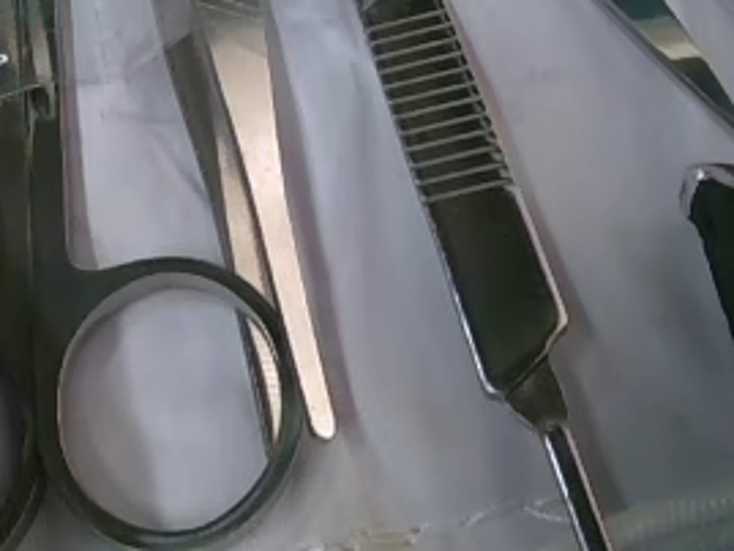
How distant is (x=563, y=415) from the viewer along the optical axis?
9.7cm

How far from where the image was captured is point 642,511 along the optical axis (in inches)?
3.70

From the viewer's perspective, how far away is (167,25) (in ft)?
0.370

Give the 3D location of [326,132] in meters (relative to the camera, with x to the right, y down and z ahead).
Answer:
(-0.004, -0.015, 0.108)

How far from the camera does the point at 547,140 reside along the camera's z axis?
0.358 feet

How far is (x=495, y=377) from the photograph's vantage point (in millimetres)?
98

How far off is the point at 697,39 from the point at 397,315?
1.76 inches

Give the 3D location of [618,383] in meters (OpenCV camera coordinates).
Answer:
(0.022, 0.009, 0.099)

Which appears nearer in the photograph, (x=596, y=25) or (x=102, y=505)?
(x=102, y=505)

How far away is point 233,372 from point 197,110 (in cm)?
2.8

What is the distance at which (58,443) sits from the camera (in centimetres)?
9.3

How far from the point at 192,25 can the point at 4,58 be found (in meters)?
0.021

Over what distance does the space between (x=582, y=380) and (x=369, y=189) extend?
26 millimetres

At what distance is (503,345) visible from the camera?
9.9 centimetres

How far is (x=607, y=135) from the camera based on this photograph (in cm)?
10.9

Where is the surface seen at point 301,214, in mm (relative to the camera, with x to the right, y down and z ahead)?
(-6, -6, 104)

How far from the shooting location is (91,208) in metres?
0.103

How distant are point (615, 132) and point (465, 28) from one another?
0.063ft
